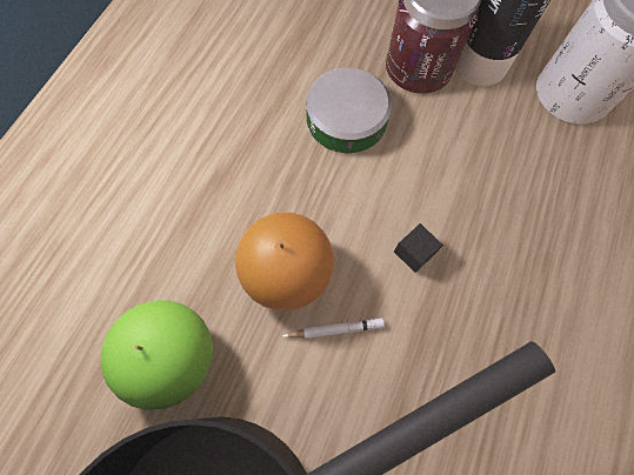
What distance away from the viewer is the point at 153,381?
31.2 cm

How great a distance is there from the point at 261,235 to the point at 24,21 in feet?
1.080

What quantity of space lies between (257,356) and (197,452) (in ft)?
0.282

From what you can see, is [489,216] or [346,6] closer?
[489,216]

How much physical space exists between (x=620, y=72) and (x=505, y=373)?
0.981 feet

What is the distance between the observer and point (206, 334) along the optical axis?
347 mm

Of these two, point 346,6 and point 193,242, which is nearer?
point 193,242

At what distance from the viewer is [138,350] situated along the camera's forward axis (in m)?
0.313

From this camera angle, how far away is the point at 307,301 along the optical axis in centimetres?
35.7

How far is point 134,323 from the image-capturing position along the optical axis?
32.3 cm

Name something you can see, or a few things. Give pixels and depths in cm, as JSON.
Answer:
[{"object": "jar", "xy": [618, 41], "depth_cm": 36.6}, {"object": "block", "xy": [418, 247], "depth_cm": 39.1}, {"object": "pen", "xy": [338, 328], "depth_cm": 38.6}]

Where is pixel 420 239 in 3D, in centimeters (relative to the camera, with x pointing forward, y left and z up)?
(39.3, -9.2, -0.2)

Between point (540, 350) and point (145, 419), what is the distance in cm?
30.5

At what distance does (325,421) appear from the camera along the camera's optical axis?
369 mm

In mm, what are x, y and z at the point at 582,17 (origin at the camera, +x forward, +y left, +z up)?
(396, -239, 199)

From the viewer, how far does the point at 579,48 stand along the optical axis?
400 mm

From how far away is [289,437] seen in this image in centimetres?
36.5
